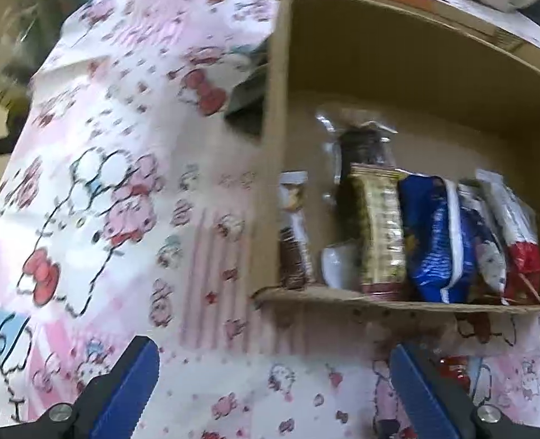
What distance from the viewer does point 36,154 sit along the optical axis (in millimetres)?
260

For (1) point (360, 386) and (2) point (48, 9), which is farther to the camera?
(2) point (48, 9)

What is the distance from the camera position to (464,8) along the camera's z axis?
62.2cm

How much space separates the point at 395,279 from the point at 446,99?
0.169 meters

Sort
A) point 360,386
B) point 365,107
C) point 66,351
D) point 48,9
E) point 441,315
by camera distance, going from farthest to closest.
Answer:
1. point 48,9
2. point 365,107
3. point 441,315
4. point 360,386
5. point 66,351

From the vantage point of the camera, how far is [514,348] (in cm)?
22.2

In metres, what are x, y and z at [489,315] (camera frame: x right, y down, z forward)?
(0.184, 0.076, 0.237)

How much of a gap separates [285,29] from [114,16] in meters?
0.346

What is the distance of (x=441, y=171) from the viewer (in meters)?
0.267

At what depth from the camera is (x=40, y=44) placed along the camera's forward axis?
433 mm

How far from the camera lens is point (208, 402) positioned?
0.179 meters

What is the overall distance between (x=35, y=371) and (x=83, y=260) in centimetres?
8.4

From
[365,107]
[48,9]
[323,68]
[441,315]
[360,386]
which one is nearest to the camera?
[360,386]

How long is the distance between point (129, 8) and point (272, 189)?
42.0 centimetres

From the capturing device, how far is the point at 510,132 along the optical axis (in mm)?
278

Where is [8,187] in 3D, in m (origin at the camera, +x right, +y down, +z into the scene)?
(-0.243, -0.037, 0.250)

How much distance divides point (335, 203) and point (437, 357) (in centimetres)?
13.4

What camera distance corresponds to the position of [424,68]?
229mm

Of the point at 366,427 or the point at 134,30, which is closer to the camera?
the point at 366,427

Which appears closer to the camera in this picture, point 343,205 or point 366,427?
point 366,427

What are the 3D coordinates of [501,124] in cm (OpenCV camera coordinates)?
(22.4, -9.8, 27.0)

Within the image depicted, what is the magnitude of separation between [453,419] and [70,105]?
1.218ft

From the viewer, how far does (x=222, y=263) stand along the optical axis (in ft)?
0.742
